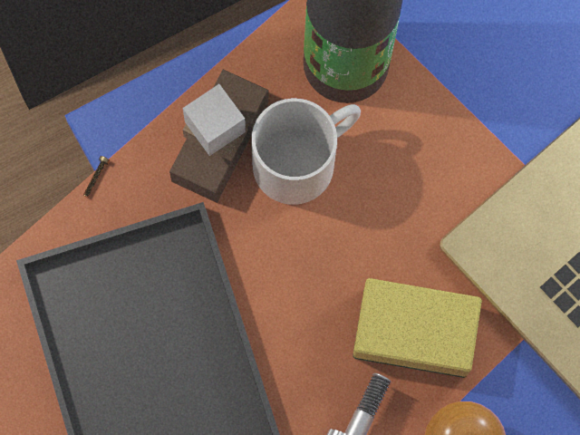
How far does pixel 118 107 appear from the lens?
5.449ft

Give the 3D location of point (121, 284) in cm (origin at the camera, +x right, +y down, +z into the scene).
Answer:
(-16.5, 6.5, 161.0)

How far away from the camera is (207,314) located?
5.260 ft

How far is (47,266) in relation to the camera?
5.294 feet

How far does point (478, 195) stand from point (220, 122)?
0.915 ft

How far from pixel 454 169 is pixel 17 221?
835 millimetres

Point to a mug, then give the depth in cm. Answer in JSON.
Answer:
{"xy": [297, 149], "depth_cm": 164.7}

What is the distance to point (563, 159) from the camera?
1.639 metres

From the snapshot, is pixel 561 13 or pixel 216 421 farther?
pixel 561 13

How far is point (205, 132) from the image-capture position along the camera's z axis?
5.068ft

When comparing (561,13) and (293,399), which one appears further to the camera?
(561,13)

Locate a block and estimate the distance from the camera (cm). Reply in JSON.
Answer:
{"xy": [214, 120], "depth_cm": 154.8}

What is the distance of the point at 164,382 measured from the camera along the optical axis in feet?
5.203

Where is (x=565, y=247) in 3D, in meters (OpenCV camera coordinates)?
(0.270, 0.030, 1.616)

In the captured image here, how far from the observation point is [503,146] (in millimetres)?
1654

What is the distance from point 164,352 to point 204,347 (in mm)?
39

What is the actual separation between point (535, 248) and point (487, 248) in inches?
1.86

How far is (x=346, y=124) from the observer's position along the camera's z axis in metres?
1.625
